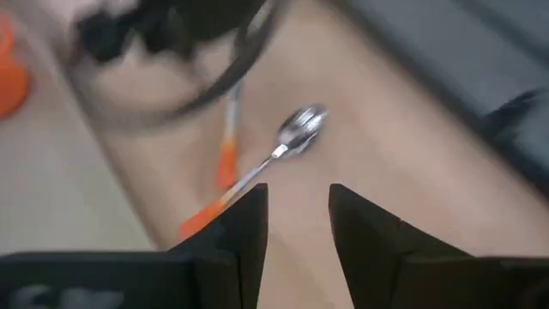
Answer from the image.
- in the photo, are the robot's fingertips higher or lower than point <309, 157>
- Lower
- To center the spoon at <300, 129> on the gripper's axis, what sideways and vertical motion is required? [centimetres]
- Right 1.9 centimetres and down 2.9 centimetres
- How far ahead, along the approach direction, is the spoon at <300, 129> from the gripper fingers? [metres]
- 0.203 metres
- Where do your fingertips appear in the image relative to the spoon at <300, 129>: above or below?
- Below
